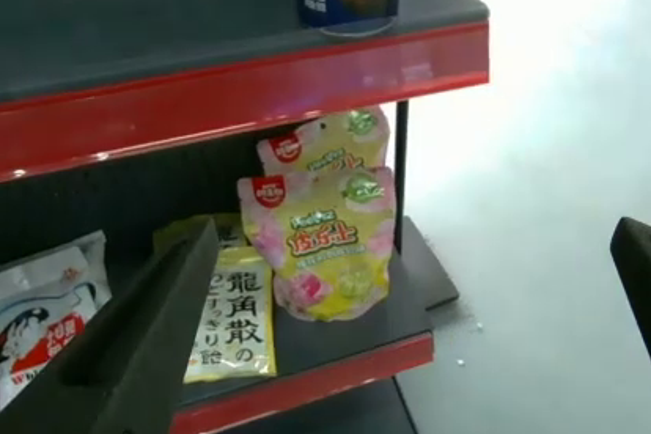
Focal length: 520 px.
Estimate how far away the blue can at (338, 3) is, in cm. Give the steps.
True span ≈ 6.0 cm
Edge pixels: (299, 3), (398, 3)
Span in pixels = 398 − 299 = 99 px
Distance from the camera = focal length × true span / span in pixels = 520 × 6.0 / 99 = 31.5 cm
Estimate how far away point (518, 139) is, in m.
1.66
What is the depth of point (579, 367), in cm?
119.0
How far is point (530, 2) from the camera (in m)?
2.16
